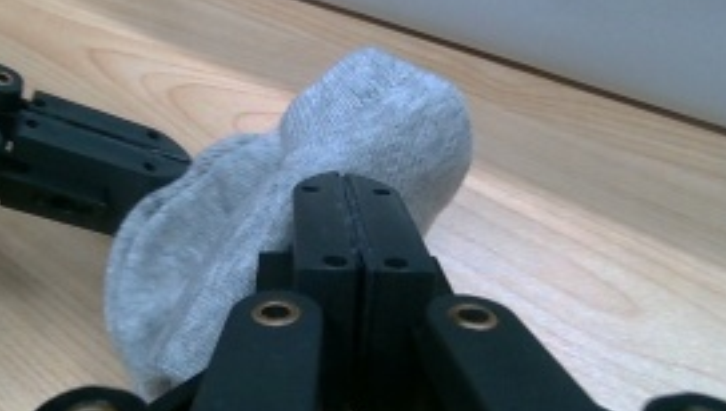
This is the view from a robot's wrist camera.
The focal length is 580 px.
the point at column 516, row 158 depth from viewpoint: 6.8 inches
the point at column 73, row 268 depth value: 6.1 inches
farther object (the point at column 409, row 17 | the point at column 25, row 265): the point at column 409, row 17
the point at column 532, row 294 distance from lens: 5.7 inches
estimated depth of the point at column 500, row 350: 2.6 inches
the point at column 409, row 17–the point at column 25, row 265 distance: 5.7 inches
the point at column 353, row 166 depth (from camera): 3.7 inches
